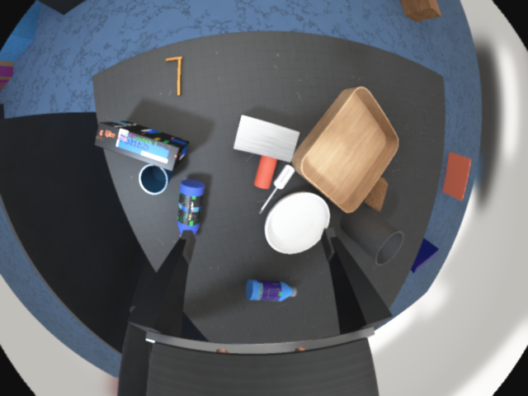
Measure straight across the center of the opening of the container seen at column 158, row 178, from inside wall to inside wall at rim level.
4.5 cm
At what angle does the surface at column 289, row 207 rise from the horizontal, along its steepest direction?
0 deg
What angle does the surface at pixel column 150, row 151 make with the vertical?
90 deg
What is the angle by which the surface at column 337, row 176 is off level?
0 deg
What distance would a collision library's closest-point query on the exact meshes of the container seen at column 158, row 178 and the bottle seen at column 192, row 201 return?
1.9 cm
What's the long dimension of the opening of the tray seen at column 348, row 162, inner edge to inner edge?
21.9 cm
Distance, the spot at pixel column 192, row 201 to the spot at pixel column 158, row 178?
8.5 cm
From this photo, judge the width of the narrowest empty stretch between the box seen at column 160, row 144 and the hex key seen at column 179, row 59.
6.7 cm
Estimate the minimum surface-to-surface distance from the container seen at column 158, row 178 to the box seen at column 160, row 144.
0.8 cm
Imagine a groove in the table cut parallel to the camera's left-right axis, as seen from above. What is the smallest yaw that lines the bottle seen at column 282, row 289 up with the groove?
20 deg
